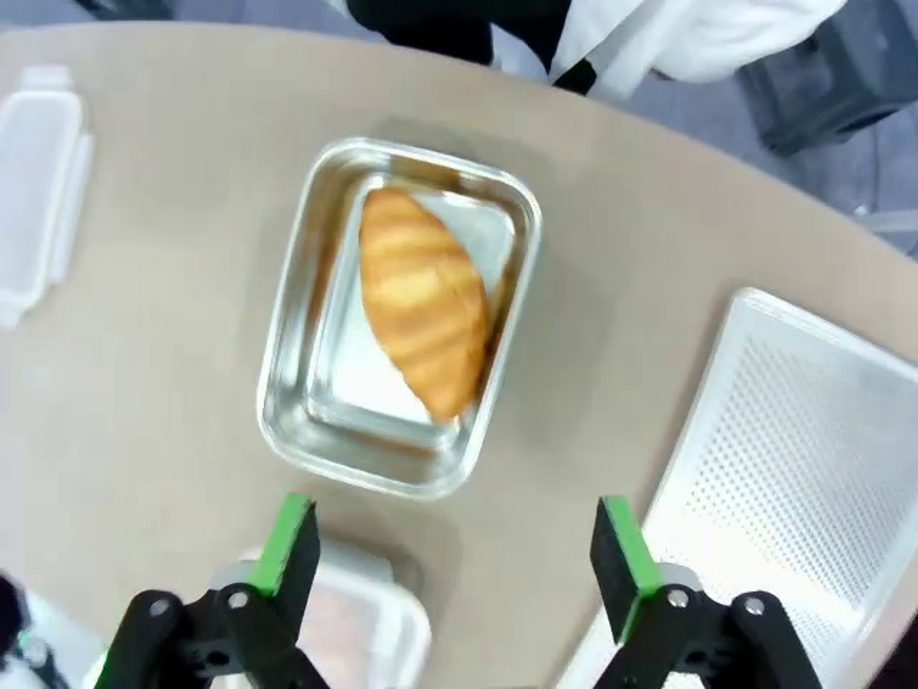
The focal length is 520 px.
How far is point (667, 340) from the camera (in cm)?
31.8
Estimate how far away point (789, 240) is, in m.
0.299
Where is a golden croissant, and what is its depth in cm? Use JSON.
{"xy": [425, 300], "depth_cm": 27.2}
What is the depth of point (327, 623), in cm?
36.4
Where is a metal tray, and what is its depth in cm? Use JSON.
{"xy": [339, 412], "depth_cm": 33.2}
